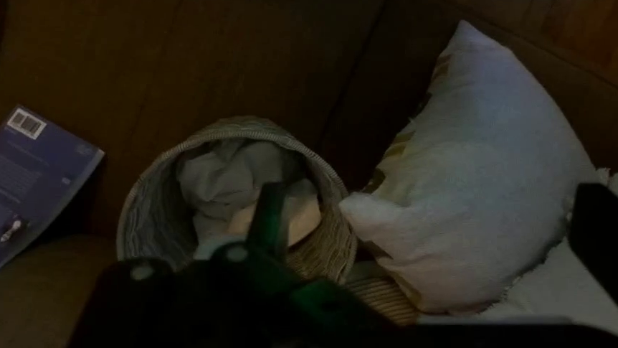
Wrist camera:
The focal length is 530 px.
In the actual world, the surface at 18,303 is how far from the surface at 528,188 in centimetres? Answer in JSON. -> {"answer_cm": 72}
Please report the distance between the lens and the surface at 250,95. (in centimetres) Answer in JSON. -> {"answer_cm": 84}
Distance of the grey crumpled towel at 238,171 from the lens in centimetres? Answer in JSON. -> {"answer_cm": 77}
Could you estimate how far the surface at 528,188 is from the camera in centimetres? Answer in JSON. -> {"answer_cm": 65}
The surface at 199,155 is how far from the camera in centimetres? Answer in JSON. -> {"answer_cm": 75}
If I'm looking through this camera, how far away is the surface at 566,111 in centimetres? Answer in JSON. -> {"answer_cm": 86}
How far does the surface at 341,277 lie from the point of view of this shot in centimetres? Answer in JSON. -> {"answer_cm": 66}
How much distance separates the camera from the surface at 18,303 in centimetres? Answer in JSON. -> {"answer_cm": 77}
